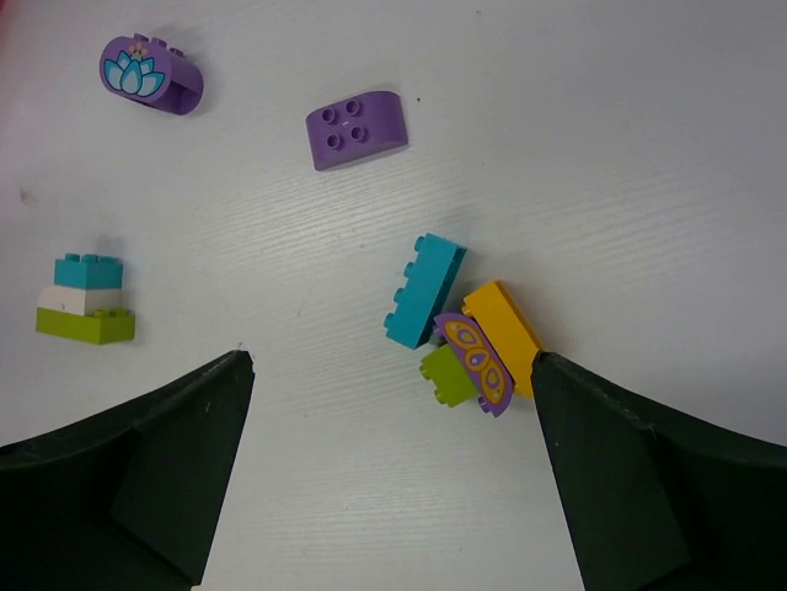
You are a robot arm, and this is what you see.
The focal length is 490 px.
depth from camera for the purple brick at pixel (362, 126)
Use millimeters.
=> 285 mm or so.
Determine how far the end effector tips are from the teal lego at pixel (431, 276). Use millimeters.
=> My estimate: 122 mm.
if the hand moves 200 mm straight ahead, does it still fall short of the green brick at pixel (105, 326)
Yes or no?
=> No.
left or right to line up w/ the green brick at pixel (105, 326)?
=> That's left.
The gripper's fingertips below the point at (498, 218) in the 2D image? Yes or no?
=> Yes.
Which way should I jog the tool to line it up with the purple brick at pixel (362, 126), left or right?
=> Left for the purple brick at pixel (362, 126).
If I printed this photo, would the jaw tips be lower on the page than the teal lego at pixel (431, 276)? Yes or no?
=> Yes.
